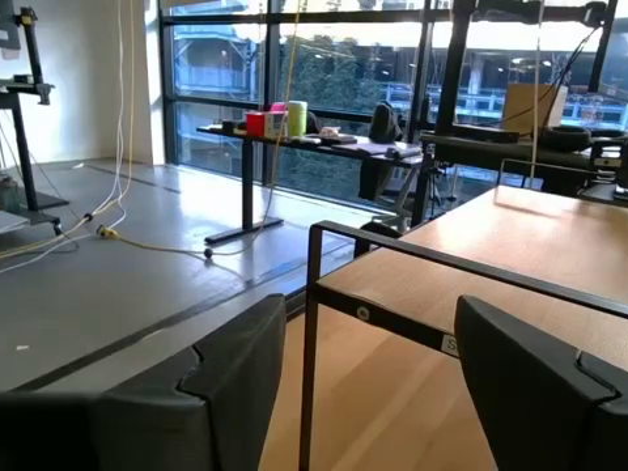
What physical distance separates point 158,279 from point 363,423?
90.89 inches

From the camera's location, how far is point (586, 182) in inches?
37.24

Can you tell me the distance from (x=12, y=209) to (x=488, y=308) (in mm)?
3579

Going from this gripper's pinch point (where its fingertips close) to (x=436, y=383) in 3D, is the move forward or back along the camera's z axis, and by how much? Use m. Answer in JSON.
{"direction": "forward", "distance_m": 0.269}

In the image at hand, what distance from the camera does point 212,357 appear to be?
0.070 metres

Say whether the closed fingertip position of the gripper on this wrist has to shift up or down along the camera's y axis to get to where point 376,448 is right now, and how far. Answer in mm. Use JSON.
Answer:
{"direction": "down", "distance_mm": 134}

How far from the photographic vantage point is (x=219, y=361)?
2.71 inches

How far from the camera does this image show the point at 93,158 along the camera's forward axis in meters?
4.903

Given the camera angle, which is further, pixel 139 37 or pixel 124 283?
pixel 139 37

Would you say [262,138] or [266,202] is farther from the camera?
[266,202]

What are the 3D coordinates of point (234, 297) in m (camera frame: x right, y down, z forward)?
(-0.421, 0.333, 2.288)

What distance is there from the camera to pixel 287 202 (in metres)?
3.987

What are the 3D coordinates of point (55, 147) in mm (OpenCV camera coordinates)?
(-2695, -922, 4540)

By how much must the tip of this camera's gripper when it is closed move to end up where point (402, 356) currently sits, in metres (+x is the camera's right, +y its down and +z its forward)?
(0.072, 0.100, 0.306)

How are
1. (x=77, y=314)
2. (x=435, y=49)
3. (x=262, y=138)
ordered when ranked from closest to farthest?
1. (x=77, y=314)
2. (x=262, y=138)
3. (x=435, y=49)

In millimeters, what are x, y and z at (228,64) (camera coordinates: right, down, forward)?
(-882, -1767, 4440)

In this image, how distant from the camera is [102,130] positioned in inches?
191.74

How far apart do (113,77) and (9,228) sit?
2739mm

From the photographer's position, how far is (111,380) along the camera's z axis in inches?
64.04

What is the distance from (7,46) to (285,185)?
2292 millimetres

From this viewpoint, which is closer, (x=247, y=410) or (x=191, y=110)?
(x=247, y=410)

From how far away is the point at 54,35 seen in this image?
4.386 m

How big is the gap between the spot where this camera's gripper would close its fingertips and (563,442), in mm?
53

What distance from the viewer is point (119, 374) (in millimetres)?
1661

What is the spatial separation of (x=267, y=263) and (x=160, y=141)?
9.939 feet

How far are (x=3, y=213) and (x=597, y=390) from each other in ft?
11.524

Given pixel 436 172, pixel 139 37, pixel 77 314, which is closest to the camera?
pixel 436 172
